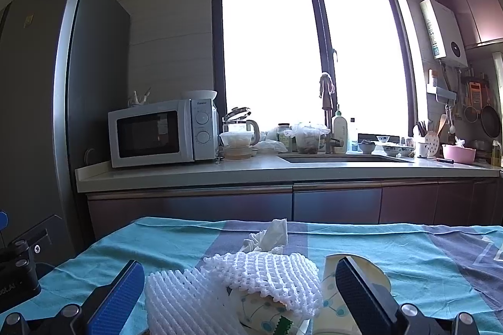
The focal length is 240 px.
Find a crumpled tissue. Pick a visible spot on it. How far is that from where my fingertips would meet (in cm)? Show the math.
Where the fingertips would meet: pixel (240, 261), depth ≈ 12.9 cm
Crumpled tissue: pixel (271, 237), depth ≈ 31.9 cm
Ahead = object depth - fingertip depth = 31.9 - 12.9 = 19.0 cm
Right of the fingertips ≈ 4.4 cm
Down from the fingertips ≈ 2.0 cm
Distance = √(ahead² + right² + down²) = √(19.0² + 4.4² + 2.0²) = 19.6 cm
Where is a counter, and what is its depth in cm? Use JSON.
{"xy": [275, 168], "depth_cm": 70.5}
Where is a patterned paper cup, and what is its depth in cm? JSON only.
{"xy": [330, 307], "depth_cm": 17.1}
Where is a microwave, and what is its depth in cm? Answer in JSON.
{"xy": [164, 132], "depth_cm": 86.1}
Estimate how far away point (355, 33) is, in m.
1.183
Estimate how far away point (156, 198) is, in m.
0.718
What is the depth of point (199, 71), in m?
1.137
